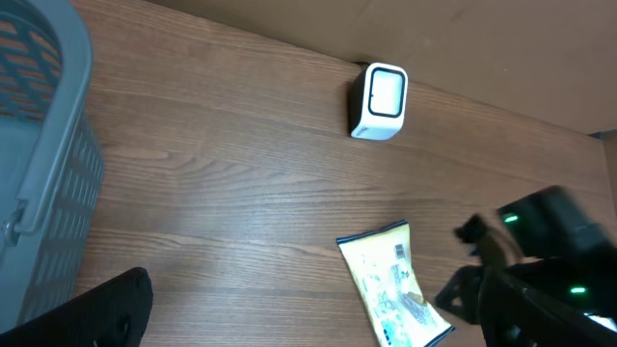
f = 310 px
Query: How far in front of the end effector tip, along its axis, is the basket near (50, 149) in m?
Result: About 0.110 meters, forward only.
Query: Give me the in-plane correction for aiming the gripper at the basket near (50, 149). Report lengths in m.
Result: Go 0.162 meters left and 0.000 meters up.
